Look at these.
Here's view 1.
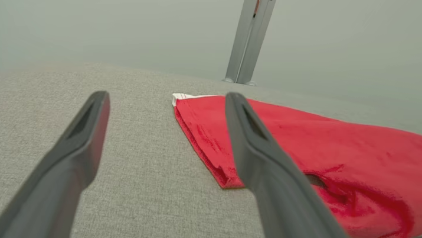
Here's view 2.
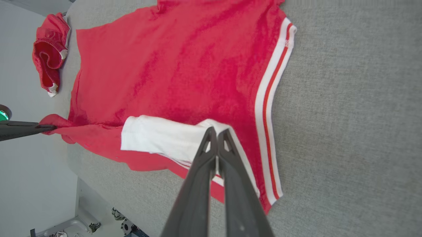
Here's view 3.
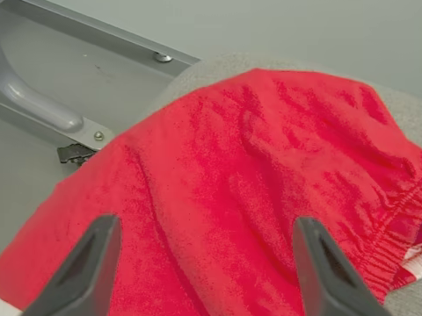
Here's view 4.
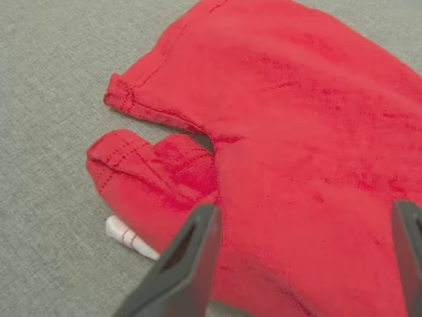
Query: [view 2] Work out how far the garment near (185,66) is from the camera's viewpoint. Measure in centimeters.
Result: 21.8 cm
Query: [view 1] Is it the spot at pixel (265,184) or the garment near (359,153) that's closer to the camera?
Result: the spot at pixel (265,184)
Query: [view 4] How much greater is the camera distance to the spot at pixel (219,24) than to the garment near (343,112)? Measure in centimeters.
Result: 9.6 cm
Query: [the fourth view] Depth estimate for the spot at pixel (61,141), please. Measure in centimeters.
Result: 27.1 cm
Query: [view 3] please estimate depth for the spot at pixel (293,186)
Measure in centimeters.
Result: 22.7 cm
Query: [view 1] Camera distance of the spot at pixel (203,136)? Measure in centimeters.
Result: 33.1 cm
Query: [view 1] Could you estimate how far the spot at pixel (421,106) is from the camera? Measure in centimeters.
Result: 91.2 cm
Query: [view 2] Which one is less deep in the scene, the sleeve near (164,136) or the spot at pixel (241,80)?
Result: the sleeve near (164,136)
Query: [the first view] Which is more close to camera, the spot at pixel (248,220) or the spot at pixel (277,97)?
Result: the spot at pixel (248,220)
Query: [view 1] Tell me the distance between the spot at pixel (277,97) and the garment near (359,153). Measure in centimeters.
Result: 18.7 cm
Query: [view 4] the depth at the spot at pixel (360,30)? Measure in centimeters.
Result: 32.2 cm
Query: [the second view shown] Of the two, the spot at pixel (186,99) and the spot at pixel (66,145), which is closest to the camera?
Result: the spot at pixel (186,99)
